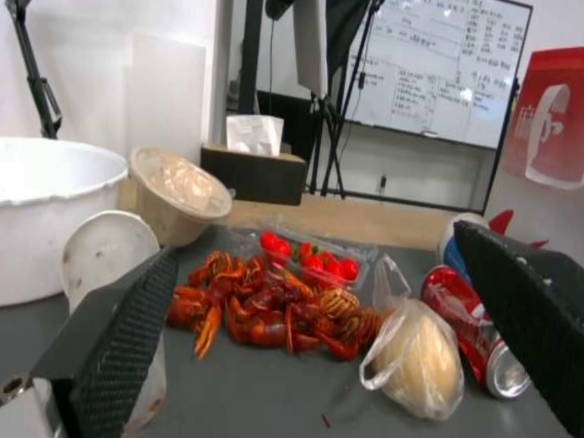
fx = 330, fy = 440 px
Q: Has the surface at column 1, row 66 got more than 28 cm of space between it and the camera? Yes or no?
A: Yes
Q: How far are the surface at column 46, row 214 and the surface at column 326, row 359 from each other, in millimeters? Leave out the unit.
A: 295
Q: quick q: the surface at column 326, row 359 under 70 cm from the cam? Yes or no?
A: Yes
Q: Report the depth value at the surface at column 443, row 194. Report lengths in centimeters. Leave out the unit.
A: 320.8
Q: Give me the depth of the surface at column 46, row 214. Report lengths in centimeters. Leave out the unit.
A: 31.2
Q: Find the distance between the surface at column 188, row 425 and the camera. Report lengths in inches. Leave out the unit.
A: 10.0
